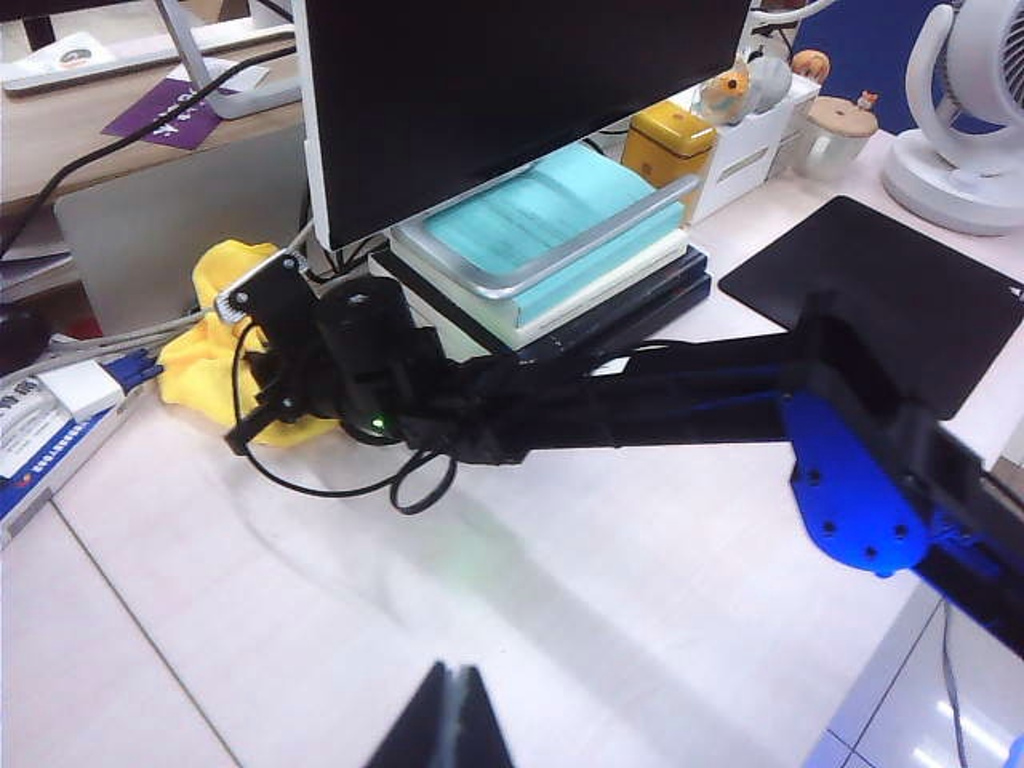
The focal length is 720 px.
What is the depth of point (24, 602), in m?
0.48
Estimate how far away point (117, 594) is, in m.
0.50
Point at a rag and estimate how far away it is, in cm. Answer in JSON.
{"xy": [208, 360], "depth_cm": 60.2}
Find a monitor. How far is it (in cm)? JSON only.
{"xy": [514, 79], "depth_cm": 53.0}
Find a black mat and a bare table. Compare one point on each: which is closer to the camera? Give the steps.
Black mat: at (872, 296), depth: about 83.8 cm
Bare table: at (640, 562), depth: about 56.0 cm
Depths: 56.0 < 83.8
Closer to the camera: bare table
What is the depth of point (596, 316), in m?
0.69
